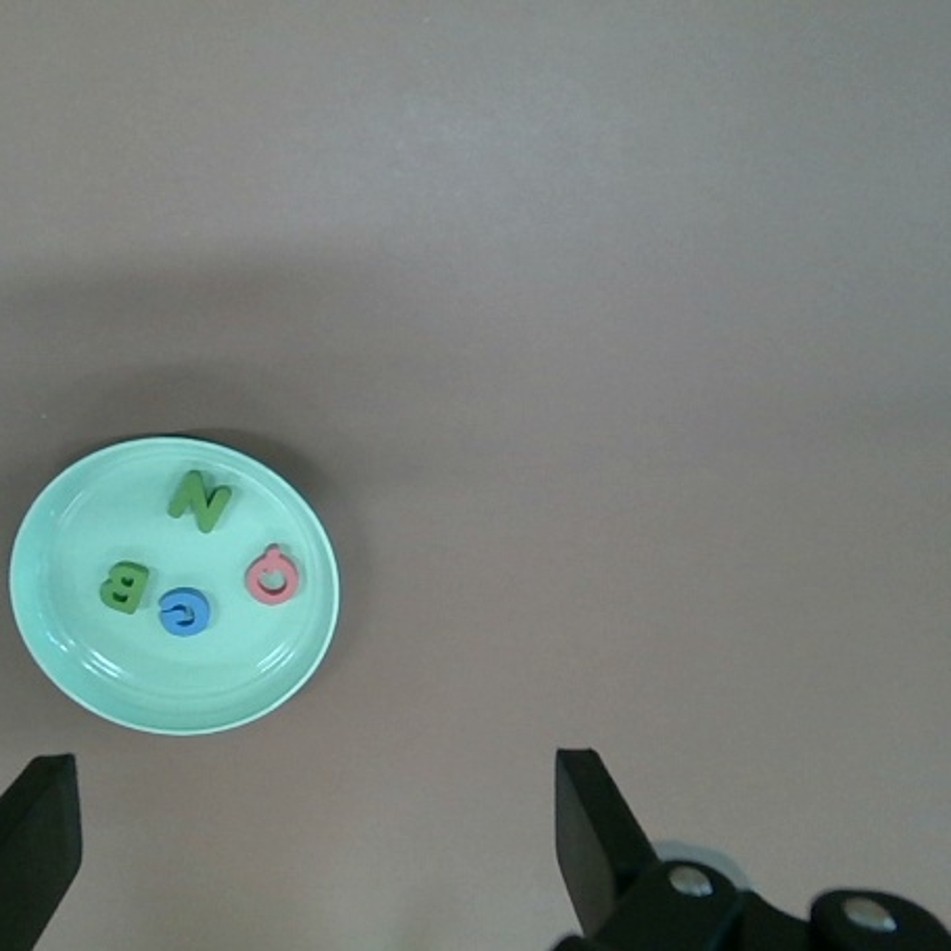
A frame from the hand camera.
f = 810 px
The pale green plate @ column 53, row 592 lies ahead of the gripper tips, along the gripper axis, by 33.8 cm.
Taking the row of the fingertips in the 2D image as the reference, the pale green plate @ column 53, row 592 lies above it.
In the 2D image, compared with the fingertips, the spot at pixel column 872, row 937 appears lower.
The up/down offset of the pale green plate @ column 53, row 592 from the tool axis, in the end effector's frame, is 5.5 cm down.
